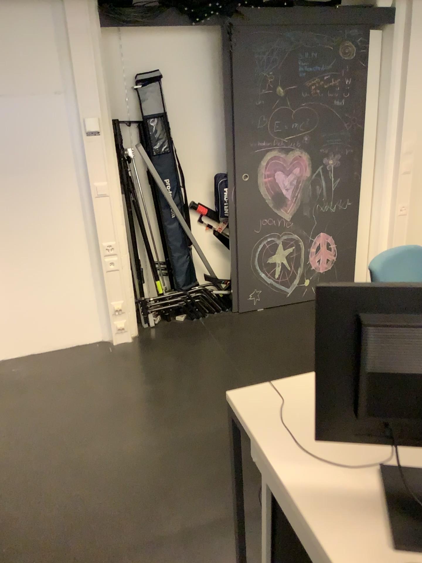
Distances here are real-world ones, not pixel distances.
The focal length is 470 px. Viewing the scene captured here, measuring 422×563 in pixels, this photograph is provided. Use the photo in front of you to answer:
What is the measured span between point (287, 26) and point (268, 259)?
1.61m

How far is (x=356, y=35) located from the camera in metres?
3.24

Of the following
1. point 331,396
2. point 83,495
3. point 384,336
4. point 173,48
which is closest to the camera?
point 384,336

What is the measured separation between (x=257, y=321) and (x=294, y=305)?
16.0 inches

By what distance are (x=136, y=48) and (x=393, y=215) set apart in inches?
90.6

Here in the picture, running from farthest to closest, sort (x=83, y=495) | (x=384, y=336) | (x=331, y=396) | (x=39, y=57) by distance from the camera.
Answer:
(x=39, y=57), (x=83, y=495), (x=331, y=396), (x=384, y=336)

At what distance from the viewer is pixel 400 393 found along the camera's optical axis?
887 mm

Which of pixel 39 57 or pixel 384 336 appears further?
pixel 39 57

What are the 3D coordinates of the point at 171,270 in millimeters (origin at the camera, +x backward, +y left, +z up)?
(-3576, 296, 37)

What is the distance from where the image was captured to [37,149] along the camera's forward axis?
2.84 m

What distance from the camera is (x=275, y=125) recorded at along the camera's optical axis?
10.7 feet

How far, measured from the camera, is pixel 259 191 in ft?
11.1

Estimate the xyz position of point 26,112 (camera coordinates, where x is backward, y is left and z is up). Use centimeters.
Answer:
(-276, 109, 96)

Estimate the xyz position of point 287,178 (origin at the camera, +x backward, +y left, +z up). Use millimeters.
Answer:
(-3432, -573, 714)

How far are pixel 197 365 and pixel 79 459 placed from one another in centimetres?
99

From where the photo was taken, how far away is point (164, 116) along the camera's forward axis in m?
3.26

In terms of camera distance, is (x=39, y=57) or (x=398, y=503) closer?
(x=398, y=503)

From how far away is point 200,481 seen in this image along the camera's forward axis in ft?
6.74

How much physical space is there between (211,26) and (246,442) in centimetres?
278

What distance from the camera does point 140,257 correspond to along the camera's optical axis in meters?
3.37

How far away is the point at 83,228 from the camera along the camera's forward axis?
121 inches

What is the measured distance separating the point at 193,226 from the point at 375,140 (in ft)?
5.01

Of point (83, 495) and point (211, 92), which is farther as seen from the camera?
point (211, 92)
